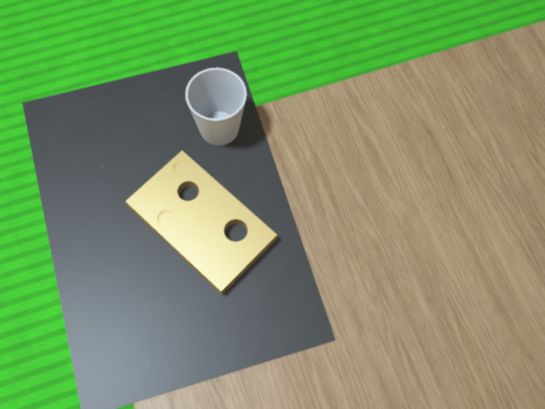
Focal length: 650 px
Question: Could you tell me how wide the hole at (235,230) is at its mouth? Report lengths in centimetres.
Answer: 4 cm

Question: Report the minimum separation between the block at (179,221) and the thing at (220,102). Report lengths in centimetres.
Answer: 4 cm

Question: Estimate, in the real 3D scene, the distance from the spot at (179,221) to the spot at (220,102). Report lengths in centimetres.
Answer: 21 cm

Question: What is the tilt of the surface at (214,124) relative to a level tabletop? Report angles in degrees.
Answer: 83 degrees

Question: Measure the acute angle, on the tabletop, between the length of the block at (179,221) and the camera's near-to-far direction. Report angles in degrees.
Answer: 51 degrees

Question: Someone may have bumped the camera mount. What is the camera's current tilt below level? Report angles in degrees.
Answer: 68 degrees

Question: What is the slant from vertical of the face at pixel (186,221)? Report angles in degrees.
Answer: 90 degrees

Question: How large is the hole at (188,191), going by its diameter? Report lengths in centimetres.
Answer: 3 cm

